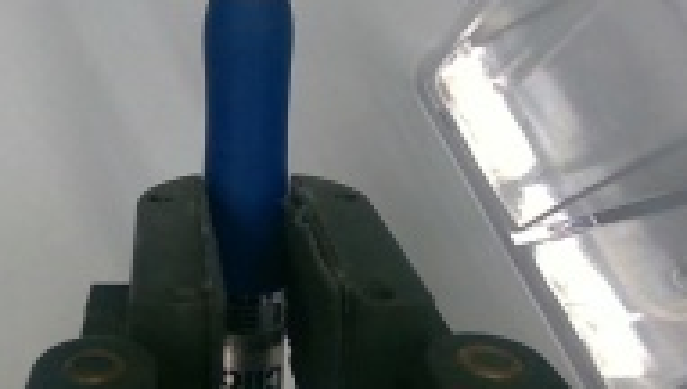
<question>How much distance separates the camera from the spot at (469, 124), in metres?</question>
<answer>0.173 metres</answer>
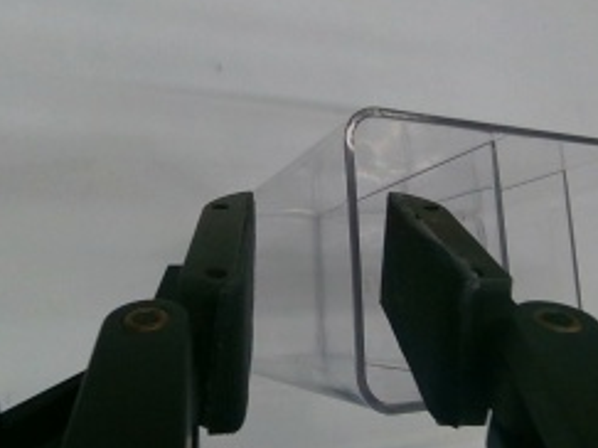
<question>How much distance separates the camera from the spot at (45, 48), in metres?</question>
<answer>0.187 metres</answer>
